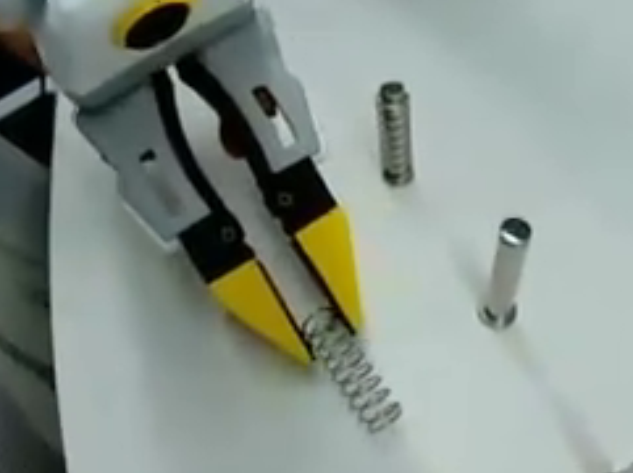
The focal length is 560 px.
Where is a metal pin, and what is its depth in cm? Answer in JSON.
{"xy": [513, 237], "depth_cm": 18.7}
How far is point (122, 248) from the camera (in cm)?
28.2
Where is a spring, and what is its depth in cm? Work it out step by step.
Pixel: (332, 342)
Opposite edges: (313, 316), (388, 424)
Apparent size = √((388 - 313)² + (424 - 316)²) = 131 px
Real size ≈ 5.6 cm
Distance = focal length · real size / apparent size = 560 · 5.6 / 131 = 23.9 cm
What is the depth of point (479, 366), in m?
0.22
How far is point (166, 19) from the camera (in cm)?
14.8
